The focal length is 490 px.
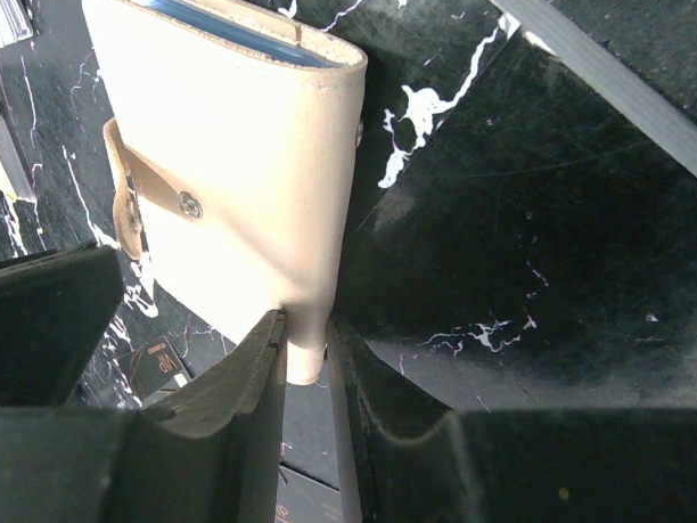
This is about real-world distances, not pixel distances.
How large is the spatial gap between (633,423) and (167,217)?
0.142m

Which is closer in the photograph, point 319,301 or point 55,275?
point 55,275

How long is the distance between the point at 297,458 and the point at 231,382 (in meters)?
0.147

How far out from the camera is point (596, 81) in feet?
0.268

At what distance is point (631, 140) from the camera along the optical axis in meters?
0.080

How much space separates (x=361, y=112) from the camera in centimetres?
10.5

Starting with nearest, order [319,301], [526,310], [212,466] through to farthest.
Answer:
[212,466] < [526,310] < [319,301]

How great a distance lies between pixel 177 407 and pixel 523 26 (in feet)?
0.271

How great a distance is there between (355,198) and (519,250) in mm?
41

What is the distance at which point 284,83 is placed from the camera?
0.093 meters

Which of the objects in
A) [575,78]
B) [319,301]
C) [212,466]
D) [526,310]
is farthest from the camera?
[319,301]

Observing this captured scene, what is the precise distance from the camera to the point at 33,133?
0.750 feet

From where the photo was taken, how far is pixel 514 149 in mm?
92

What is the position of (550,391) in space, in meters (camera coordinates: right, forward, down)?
(0.045, 0.114, 0.029)

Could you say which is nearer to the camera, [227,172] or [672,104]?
[672,104]

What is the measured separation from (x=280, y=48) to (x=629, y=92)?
0.211ft

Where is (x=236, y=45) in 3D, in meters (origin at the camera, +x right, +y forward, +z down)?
(-0.024, 0.102, -0.046)

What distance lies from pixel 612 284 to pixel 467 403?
5.5 centimetres

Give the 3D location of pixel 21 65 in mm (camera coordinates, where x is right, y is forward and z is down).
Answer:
(-141, 201, -85)

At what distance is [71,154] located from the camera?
0.697 feet

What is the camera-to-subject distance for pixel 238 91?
3.97 inches

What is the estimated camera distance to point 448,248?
4.43 inches

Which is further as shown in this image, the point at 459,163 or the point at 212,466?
the point at 459,163
